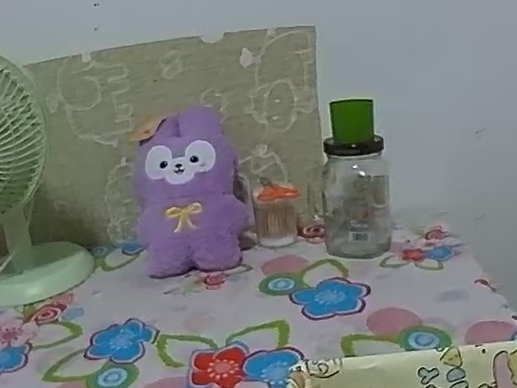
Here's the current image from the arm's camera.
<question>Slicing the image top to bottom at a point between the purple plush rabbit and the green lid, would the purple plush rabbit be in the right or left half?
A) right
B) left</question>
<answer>B</answer>
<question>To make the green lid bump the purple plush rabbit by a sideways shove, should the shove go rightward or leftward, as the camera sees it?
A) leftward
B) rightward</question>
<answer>A</answer>
